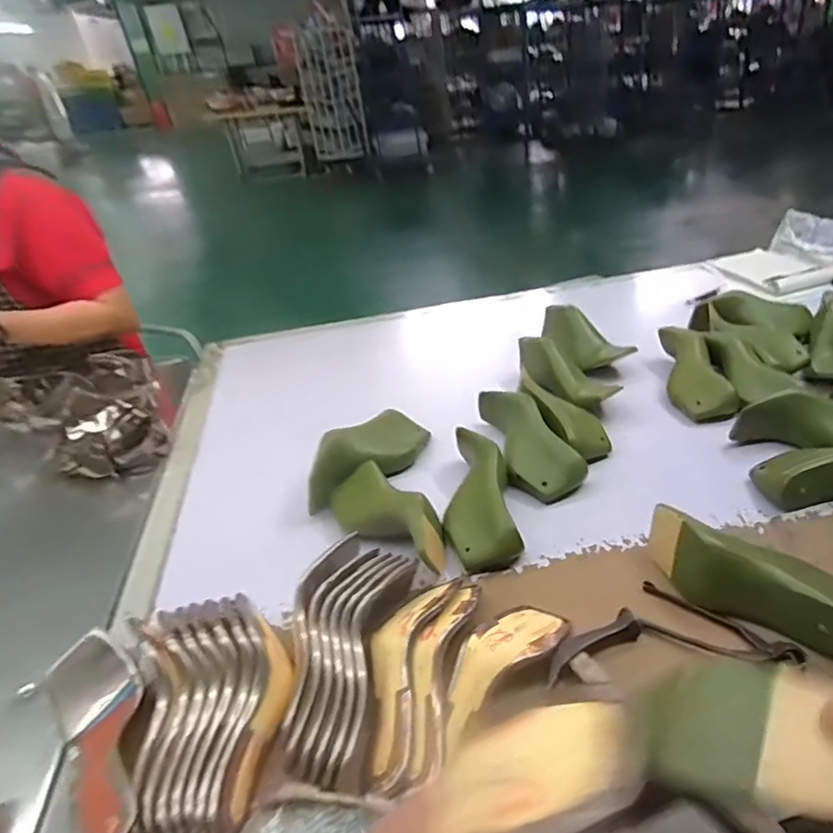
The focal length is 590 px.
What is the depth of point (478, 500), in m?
0.75
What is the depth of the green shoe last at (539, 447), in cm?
86.7
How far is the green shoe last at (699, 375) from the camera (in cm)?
102.1
